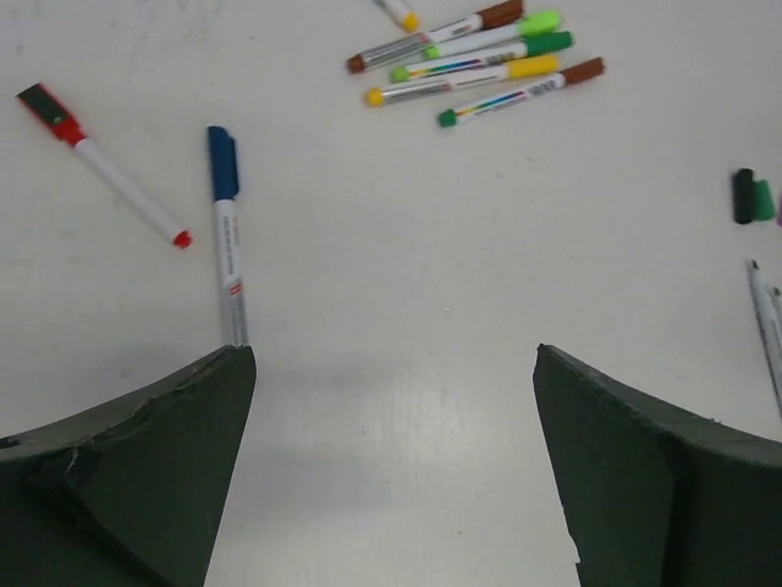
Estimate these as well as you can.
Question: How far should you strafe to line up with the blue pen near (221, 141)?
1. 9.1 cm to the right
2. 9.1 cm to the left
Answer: 2

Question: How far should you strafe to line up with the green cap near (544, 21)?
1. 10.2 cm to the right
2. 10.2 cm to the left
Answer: 1

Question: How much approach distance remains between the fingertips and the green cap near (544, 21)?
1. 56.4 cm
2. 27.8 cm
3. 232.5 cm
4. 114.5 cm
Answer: 2

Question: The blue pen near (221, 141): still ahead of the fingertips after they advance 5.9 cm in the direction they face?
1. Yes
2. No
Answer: 1

